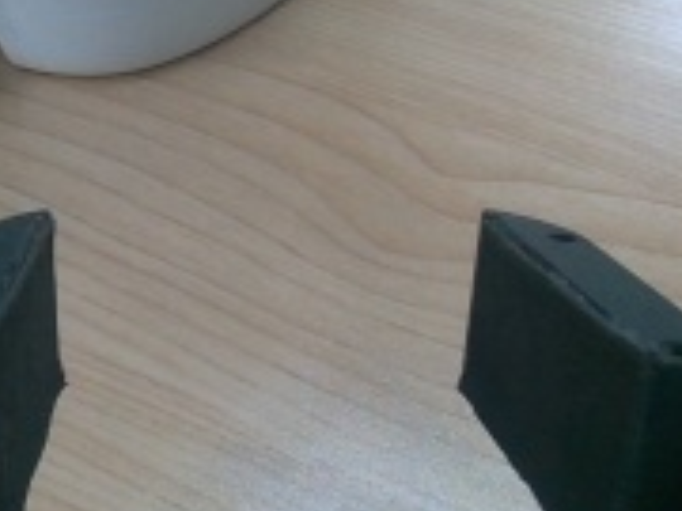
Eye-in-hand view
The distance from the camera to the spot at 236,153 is 189 millimeters.
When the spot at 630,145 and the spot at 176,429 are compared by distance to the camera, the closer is the spot at 176,429.
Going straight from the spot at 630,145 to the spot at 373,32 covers 68 millimeters.
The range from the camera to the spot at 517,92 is 204 millimeters.
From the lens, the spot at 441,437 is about 151 millimeters away.
